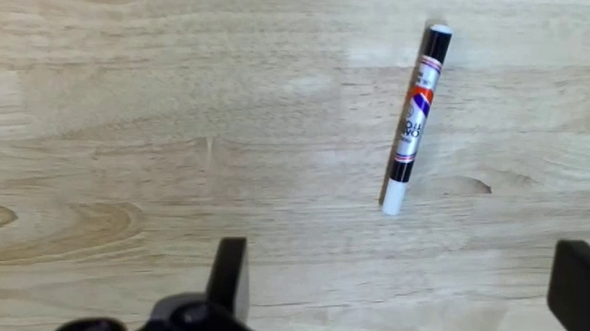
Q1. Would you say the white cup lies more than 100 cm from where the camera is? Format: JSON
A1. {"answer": null}

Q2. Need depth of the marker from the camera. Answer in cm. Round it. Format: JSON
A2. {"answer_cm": 42}

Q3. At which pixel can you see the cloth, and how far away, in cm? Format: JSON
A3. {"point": null, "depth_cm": null}

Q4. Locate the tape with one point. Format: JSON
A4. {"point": null}

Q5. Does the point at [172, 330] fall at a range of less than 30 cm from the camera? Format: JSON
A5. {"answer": true}

